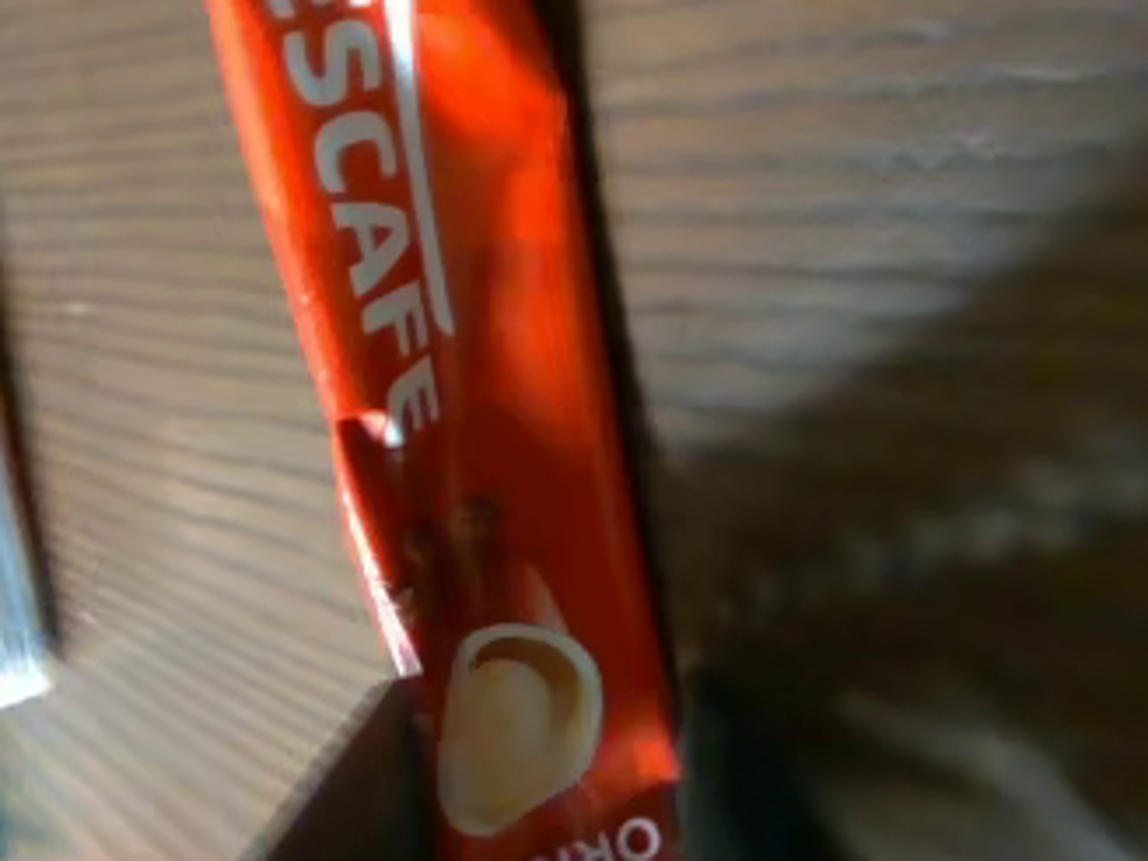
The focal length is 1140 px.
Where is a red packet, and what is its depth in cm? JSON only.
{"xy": [393, 89], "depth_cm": 8.7}
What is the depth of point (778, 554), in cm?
8.8
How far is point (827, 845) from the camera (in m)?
0.066
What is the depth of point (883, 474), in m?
0.080
